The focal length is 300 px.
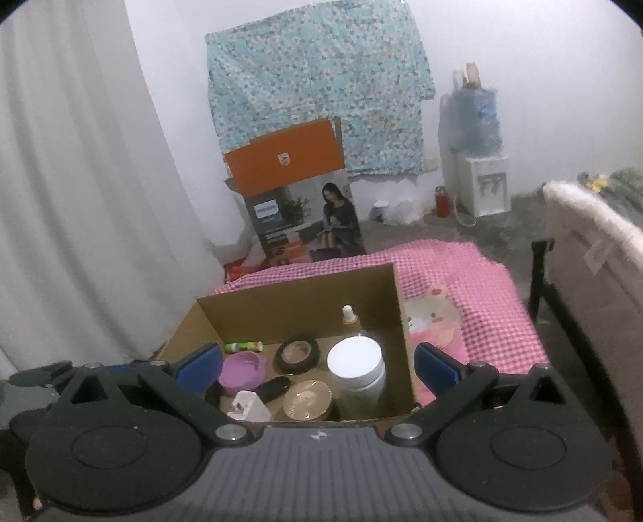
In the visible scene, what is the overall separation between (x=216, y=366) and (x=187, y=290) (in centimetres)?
156.9

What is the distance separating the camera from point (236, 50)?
1.360 metres

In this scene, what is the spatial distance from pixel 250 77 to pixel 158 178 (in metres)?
0.801

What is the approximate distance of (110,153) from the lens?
1086mm

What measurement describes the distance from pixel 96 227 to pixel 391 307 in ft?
4.101

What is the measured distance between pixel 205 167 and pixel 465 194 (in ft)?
4.913

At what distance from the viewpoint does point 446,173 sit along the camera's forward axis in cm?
164.0

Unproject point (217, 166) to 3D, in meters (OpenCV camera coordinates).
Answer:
(-0.599, -0.632, 1.615)

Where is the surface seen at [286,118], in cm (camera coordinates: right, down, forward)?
(-19.2, -90.4, 157.3)

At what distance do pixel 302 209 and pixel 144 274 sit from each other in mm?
805

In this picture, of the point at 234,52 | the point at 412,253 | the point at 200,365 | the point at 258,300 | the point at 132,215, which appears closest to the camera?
the point at 200,365

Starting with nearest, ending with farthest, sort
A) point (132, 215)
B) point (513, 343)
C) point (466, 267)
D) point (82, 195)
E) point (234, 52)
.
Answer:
point (513, 343) → point (466, 267) → point (82, 195) → point (132, 215) → point (234, 52)

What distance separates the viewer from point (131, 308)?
117.7cm

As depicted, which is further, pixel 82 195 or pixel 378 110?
pixel 378 110

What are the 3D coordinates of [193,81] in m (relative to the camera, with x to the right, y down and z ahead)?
(-0.739, -1.135, 1.386)

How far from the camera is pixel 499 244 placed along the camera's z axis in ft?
4.164

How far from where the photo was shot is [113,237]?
3.628 feet

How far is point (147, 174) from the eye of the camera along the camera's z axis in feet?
4.115

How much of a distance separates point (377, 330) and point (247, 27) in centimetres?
181.9

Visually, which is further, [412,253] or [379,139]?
[379,139]

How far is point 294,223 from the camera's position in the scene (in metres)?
1.219

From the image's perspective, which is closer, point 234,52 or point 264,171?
point 264,171

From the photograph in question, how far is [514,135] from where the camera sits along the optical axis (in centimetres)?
142.3
